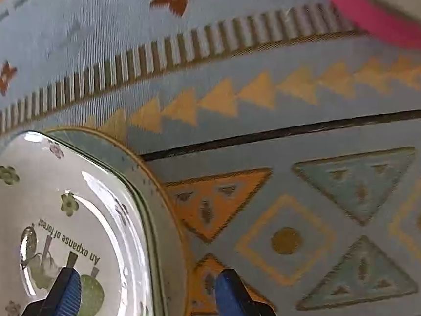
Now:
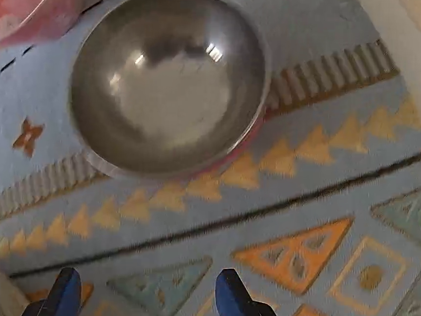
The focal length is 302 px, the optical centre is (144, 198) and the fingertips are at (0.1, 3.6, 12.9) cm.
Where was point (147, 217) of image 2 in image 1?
[350, 92]
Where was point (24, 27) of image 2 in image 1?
out of view
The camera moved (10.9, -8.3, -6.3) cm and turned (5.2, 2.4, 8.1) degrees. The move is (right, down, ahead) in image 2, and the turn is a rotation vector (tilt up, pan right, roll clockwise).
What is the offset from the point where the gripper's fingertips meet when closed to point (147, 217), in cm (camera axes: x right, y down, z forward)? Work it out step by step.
Match in image 1: (350, 92)
Lens distortion: too large to triangulate
Estimated depth ≈ 22.1 cm
Right of the camera = (x − centre x) × depth ÷ focal length = (147 − 144) × 22.1 ÷ 302 = 0.2 cm
Down from the camera = (y − centre y) × depth ÷ focal length = (217 − 198) × 22.1 ÷ 302 = 1.4 cm
Offset = (right, down, depth) − fingertips = (0.2, 1.4, 22.1) − (0.1, 3.6, 12.9) = (0.1, -2.2, 9.2) cm
Would the fingertips close on that exact spot? no
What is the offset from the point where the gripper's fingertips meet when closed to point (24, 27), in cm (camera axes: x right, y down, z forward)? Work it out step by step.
Match in image 1: out of view, so can't triangulate
Estimated depth ≈ 20.7 cm
Right of the camera ≈ -10.0 cm
Down from the camera ≈ -14.2 cm
Offset = (right, down, depth) − fingertips = (-10.0, -14.2, 20.7) − (0.1, 3.6, 12.9) = (-10.1, -17.8, 7.8) cm
Would the fingertips close on that exact spot? no
